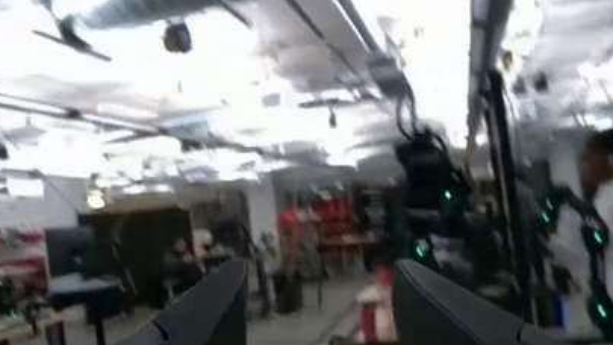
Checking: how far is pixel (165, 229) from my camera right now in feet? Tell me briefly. I'd estimate 17.6 feet.
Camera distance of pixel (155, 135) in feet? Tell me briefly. Somewhere near 18.3 feet.
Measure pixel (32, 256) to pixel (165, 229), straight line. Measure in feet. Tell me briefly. I'd say 4.6 feet.
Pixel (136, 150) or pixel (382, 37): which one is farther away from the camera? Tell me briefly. Pixel (136, 150) is more distant.
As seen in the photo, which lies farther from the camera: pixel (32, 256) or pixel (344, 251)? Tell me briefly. It would be pixel (344, 251).
